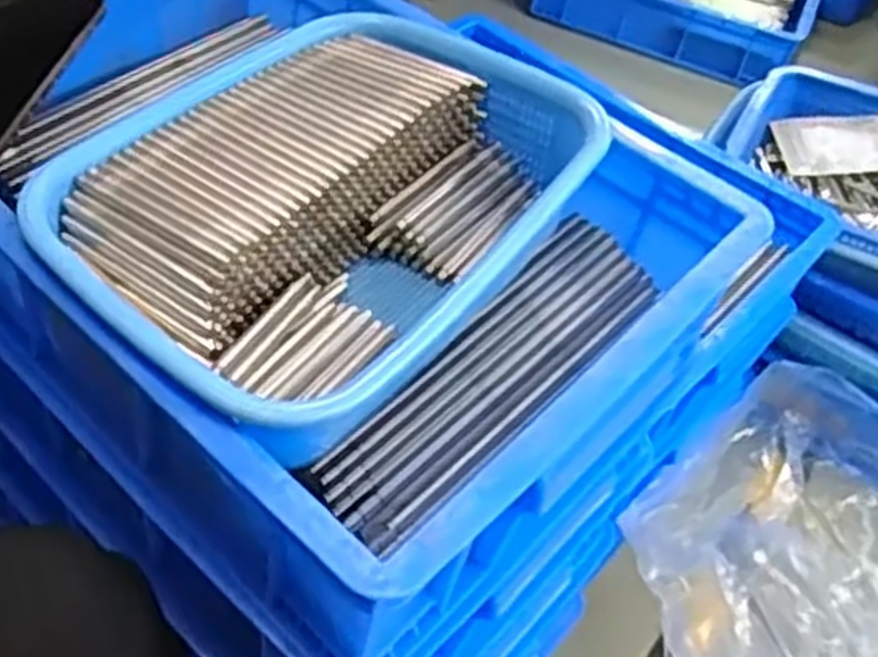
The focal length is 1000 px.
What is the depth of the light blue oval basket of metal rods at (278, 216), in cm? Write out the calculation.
Edges: (145, 360), (468, 41)
Actual span ≈ 24.2 cm
Span in the image = √((468 − 145)² + (360 − 41)²) = 454 px
Depth = focal length × actual span ÷ span in the image = 1000 × 24.2 ÷ 454 = 53.3 cm
